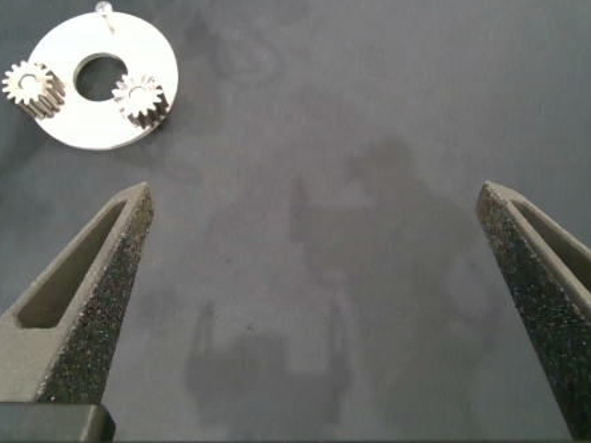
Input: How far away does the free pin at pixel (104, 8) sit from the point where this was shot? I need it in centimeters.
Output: I'd say 37.0 cm.
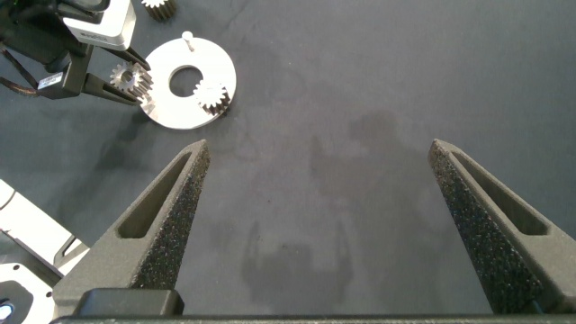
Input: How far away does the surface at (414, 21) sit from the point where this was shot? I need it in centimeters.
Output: I'd say 43.1 cm.
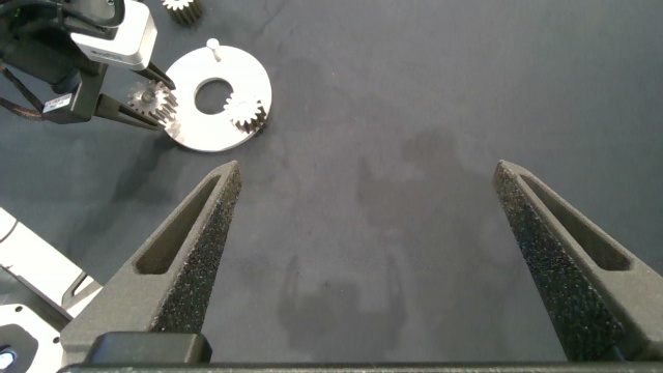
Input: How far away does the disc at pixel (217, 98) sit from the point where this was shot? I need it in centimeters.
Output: I'd say 40.8 cm.
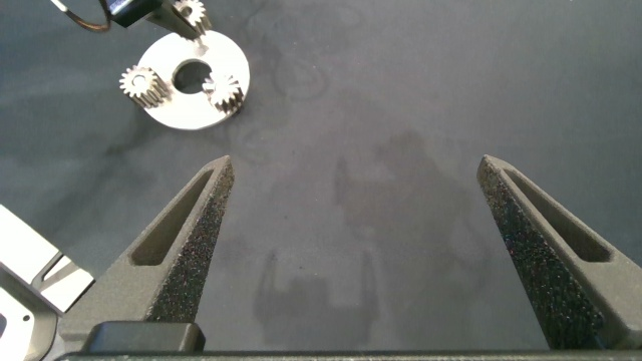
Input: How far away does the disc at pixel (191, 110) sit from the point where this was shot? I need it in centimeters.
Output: I'd say 38.5 cm.
